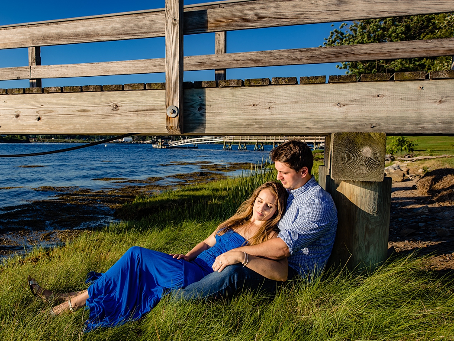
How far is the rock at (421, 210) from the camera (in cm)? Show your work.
Endpoints: (413, 211), (428, 209)
Real span ≈ 31.8 cm
Apparent span = sqrt((428 - 413)^2 + (211 - 209)^2) = 15 px
Focal length ≈ 330 px
Distance from the camera = focal length * real span / apparent span = 330 * 31.8 / 15 = 699.6 cm
